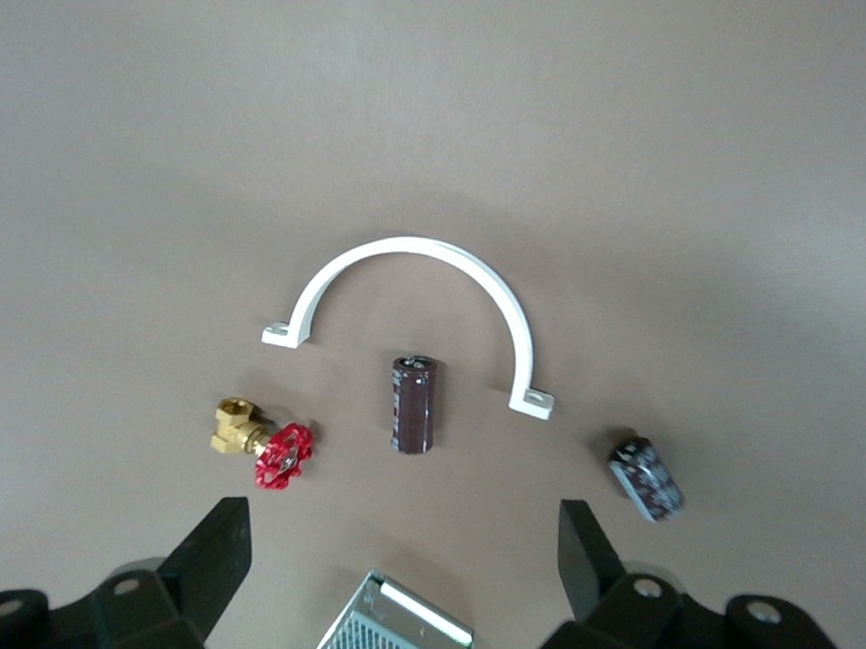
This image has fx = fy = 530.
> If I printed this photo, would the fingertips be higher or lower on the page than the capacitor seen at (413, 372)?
The fingertips are lower in the photo.
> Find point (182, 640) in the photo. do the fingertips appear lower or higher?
In the photo, the fingertips appear higher than point (182, 640).
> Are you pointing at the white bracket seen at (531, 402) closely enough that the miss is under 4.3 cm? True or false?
false
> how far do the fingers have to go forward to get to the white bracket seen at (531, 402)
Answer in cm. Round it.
Estimated 17 cm.
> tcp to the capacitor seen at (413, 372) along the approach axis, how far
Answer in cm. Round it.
Still 18 cm.
